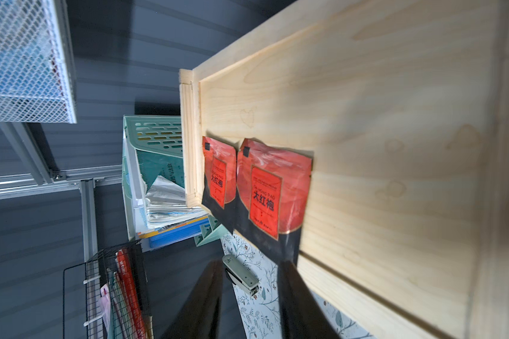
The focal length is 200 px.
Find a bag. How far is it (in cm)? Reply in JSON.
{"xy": [273, 171], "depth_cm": 15.7}
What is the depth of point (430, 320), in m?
0.090
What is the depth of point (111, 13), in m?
0.310
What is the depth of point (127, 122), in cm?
43.4
